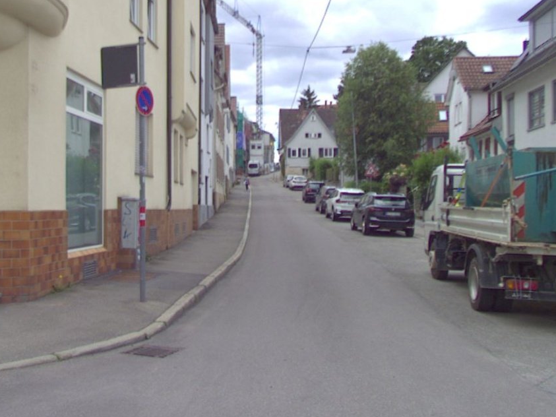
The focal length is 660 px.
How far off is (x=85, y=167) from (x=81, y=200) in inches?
24.1

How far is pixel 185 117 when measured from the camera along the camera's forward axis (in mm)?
18834

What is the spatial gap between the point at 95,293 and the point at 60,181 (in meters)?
1.72

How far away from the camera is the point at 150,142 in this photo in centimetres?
1527

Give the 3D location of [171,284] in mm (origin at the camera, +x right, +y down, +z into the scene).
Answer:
(-1815, 1244, 11017)

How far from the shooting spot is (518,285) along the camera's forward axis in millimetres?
8289

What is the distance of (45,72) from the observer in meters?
9.08

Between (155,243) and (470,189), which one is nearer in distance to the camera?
(470,189)

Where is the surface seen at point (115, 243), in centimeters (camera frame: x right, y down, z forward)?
(-314, 65, 1240)

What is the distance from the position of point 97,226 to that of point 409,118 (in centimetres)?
3838

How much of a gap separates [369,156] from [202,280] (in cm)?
3890

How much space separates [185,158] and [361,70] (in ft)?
101

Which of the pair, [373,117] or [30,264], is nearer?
[30,264]

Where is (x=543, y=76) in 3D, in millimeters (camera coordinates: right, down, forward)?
(9428, -4669, 25328)

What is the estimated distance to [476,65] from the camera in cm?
3800

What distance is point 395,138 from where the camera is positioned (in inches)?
1865

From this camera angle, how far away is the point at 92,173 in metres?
11.8

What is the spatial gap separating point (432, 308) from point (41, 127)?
6.11 meters

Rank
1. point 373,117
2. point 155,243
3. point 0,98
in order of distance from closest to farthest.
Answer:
point 0,98
point 155,243
point 373,117

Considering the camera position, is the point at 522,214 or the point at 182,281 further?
the point at 182,281

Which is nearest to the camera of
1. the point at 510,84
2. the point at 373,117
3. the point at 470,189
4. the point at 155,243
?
the point at 470,189

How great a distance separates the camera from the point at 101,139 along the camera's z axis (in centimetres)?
1172

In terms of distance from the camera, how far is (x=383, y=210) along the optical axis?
80.5 ft
